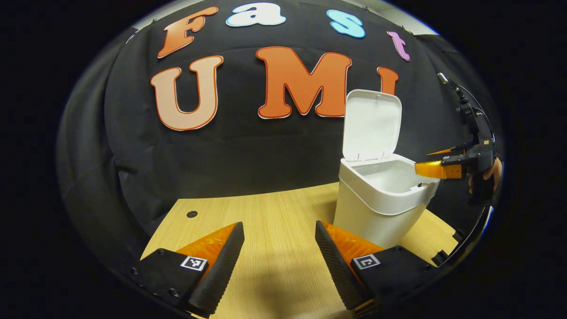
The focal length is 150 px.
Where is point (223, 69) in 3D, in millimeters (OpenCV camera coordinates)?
(-198, -347, 388)

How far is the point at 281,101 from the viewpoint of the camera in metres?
0.490

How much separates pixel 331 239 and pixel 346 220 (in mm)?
279

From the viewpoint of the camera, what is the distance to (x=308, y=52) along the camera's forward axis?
1.324 feet

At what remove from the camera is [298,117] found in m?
0.530

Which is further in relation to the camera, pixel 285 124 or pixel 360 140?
pixel 285 124

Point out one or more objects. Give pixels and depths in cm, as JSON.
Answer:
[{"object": "wooden table", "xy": [278, 232], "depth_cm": 45.5}, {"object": "open bin", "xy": [381, 195], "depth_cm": 19.8}]

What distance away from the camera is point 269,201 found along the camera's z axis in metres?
0.627

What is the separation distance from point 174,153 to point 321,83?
25.86 inches

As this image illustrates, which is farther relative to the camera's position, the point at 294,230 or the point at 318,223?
the point at 294,230

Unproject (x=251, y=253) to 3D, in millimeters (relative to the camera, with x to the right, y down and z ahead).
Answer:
(-95, 326, 366)

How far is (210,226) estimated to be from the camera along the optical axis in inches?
18.39

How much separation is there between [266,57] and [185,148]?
0.486 m

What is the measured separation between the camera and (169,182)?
0.551 m

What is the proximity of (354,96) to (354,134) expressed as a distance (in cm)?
10.7

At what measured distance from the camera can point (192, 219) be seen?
1.624 ft

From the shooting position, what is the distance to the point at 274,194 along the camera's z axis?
0.675m

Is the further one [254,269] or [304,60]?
[304,60]
